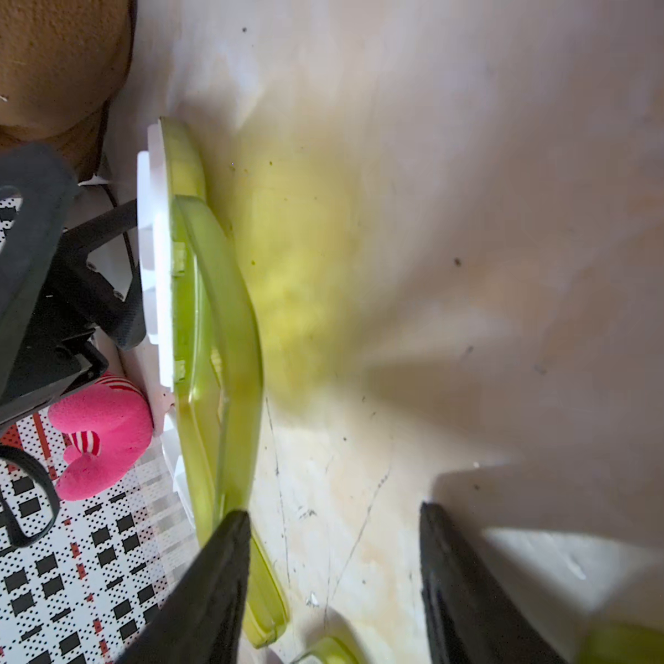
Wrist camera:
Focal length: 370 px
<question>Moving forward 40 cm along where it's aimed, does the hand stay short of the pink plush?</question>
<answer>No</answer>
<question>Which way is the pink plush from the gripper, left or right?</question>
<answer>Left</answer>
